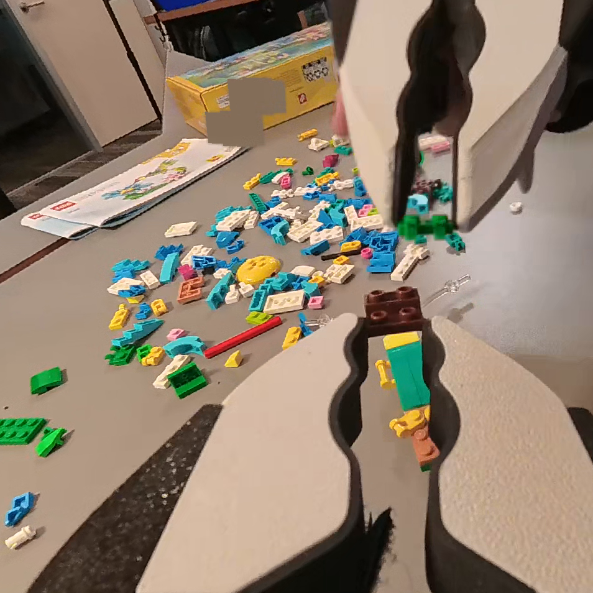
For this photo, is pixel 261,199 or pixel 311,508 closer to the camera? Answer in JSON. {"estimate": "pixel 311,508"}
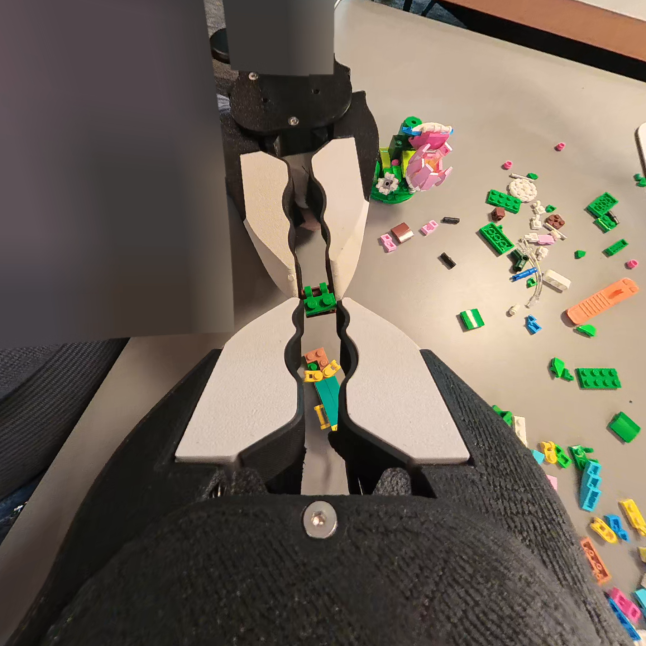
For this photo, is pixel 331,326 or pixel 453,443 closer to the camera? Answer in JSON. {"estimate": "pixel 453,443"}
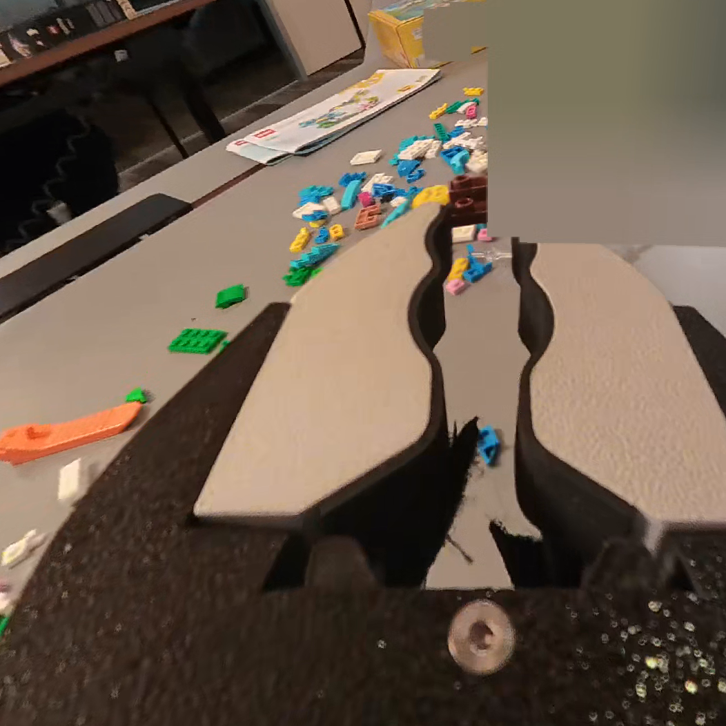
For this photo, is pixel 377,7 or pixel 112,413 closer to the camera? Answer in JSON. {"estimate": "pixel 112,413"}
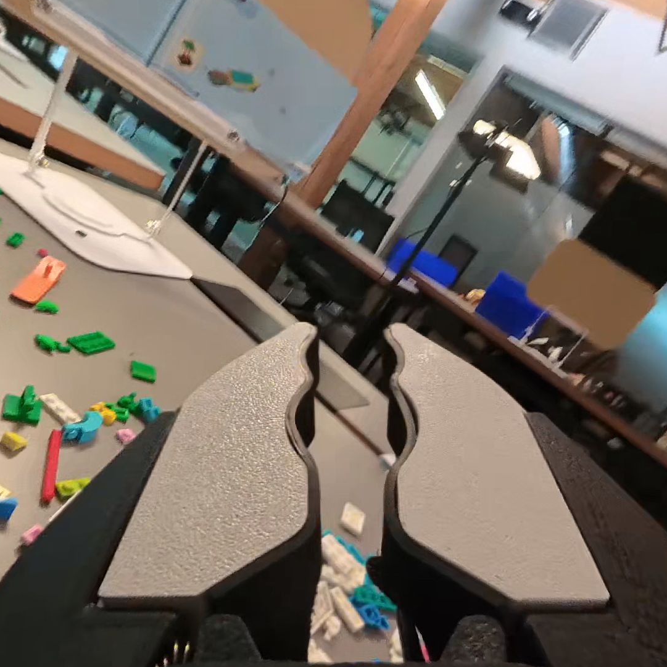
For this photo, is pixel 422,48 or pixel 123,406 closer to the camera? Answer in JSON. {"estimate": "pixel 123,406"}
